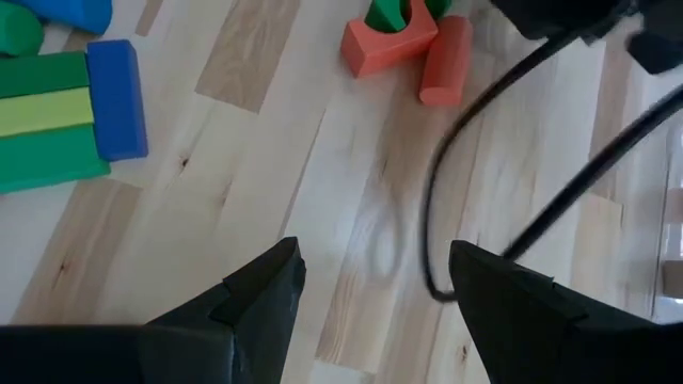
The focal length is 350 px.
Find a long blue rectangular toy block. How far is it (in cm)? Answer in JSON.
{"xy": [112, 58], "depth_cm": 21.6}
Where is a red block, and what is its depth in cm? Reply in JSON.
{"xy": [376, 49], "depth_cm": 23.5}
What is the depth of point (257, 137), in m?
0.241
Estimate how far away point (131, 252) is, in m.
0.215
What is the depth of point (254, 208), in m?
0.233
